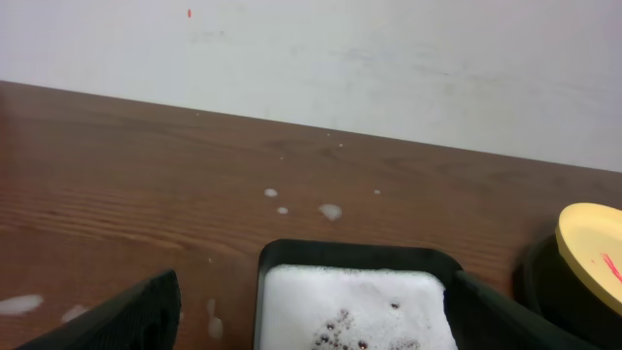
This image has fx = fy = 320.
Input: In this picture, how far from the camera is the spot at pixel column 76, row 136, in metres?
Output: approximately 0.439 m
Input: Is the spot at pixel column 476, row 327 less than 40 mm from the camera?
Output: nope
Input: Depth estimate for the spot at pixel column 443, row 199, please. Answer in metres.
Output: approximately 0.463 m
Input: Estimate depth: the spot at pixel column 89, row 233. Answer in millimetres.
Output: approximately 300 mm
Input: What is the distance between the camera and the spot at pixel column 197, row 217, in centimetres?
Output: approximately 34.6 cm
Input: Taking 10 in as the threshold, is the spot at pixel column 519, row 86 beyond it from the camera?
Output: yep
